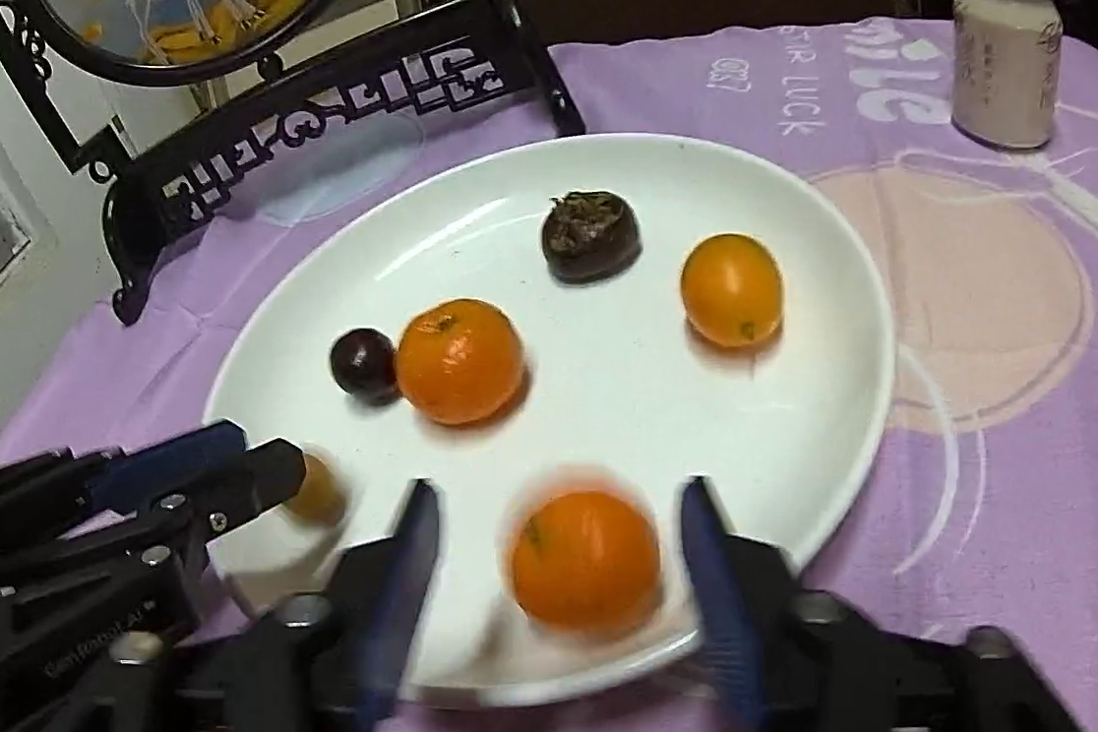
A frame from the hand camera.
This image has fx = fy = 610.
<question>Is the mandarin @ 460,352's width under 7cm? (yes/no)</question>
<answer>Yes</answer>
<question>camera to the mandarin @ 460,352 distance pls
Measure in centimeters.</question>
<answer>19.8cm</answer>
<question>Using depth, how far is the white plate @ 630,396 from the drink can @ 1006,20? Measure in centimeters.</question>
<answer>26.7cm</answer>
